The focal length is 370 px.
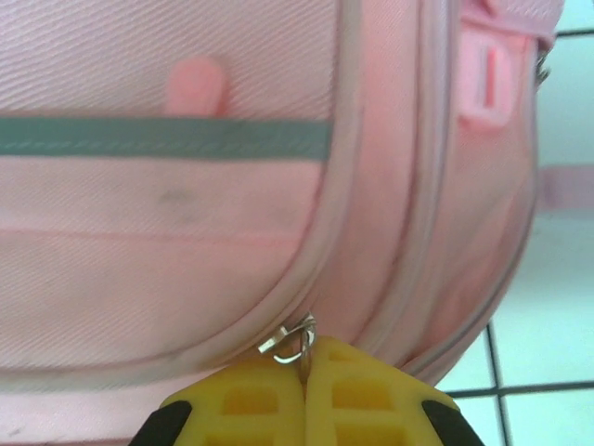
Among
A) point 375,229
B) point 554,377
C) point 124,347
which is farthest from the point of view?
point 554,377

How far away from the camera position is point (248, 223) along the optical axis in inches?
3.27

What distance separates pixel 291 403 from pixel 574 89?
0.825ft

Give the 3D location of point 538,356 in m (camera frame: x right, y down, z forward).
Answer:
(0.126, 0.067, 0.189)

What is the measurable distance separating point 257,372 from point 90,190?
0.06 m

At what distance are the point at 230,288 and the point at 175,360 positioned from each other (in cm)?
2.0

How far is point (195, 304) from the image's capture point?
0.08 metres

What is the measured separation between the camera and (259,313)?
0.08 meters

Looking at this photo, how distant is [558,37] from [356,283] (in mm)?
230

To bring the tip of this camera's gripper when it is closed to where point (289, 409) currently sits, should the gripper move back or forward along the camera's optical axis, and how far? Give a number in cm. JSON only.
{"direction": "back", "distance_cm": 3.2}

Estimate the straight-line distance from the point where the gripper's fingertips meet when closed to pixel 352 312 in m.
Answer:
0.02

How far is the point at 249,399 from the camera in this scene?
70mm

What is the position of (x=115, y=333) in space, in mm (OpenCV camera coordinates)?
(-40, 23, 80)

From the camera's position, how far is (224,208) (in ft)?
0.27

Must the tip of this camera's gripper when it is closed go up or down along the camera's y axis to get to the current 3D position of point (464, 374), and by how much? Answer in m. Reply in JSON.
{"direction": "down", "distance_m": 0.042}

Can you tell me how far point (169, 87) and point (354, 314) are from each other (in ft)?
0.24

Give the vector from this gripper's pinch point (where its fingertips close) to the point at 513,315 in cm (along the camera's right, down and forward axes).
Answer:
(11.3, 1.3, 10.0)

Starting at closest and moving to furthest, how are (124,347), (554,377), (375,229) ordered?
(124,347), (375,229), (554,377)

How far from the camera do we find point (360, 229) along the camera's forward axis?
0.10 meters

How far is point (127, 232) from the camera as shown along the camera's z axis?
0.08 metres

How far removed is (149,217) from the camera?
0.08m

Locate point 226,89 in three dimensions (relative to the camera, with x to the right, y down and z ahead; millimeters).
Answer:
(-17, -33, 87)

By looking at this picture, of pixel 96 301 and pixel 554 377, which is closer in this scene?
pixel 96 301

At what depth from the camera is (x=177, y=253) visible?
0.08 meters

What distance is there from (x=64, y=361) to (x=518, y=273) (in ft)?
0.68

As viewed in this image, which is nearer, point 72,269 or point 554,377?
point 72,269

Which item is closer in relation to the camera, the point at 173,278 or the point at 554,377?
the point at 173,278
